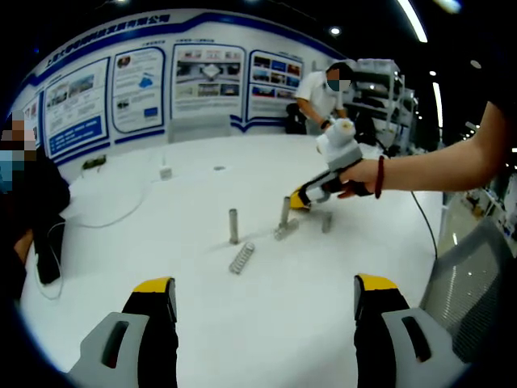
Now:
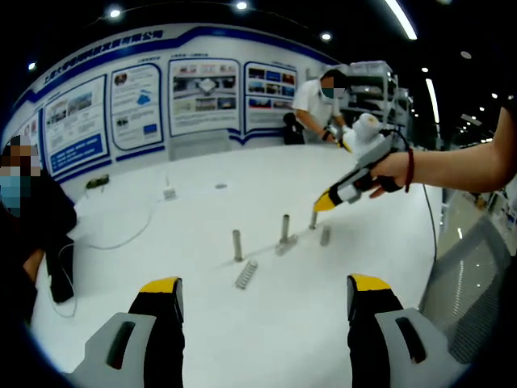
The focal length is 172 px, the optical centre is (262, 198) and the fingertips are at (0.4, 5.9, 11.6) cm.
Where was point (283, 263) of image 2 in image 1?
[281, 248]
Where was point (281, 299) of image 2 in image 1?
[279, 287]
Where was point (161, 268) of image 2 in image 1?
[152, 251]
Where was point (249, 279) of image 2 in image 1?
[244, 264]
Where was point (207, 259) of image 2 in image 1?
[200, 241]
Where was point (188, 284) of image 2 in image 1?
[181, 275]
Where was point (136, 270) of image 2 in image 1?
[126, 250]
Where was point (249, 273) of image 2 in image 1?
[244, 257]
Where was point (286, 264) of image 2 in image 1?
[284, 250]
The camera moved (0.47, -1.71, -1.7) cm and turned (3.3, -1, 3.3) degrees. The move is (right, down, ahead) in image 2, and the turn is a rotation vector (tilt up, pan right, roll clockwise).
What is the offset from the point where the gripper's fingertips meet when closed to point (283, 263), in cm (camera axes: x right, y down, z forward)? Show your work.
Match in image 1: (281, 248)
Lens distortion: small
Corrected for the turn = (281, 248) rotated by (-3.3, 1, -3.3) degrees = (288, 258)
Shift in x = 288 - 283 = 5 px, too small to triangulate
Depth by eye ≈ 26.9 cm
Right of the camera ≈ 3.5 cm
Down from the camera ≈ 10.8 cm
From the fingertips = (right, down, depth) - fingertips = (3.5, 10.8, 26.9) - (0.4, 5.9, 11.6) = (3.1, 4.9, 15.3) cm
Would the fingertips close on that exact spot? no
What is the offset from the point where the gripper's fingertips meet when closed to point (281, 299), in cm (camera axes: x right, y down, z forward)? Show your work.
Match in image 1: (279, 287)
Lens distortion: too large to triangulate
Depth by eye ≈ 20.6 cm
Right of the camera ≈ 2.7 cm
Down from the camera ≈ 13.9 cm
From the fingertips = (right, down, depth) - fingertips = (2.7, 13.9, 20.6) - (0.4, 5.9, 11.6) = (2.3, 8.0, 9.0) cm
Would the fingertips close on that exact spot? no
